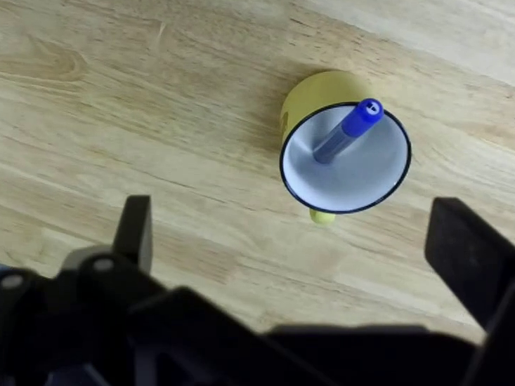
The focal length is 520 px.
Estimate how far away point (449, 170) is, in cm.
48.0
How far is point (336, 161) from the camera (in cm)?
45.3
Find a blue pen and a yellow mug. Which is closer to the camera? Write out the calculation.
Blue pen: at (367, 114), depth ≈ 34.2 cm
Yellow mug: at (339, 187), depth ≈ 42.6 cm
Depths: 34.2 < 42.6
Closer: blue pen
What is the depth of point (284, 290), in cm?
56.8
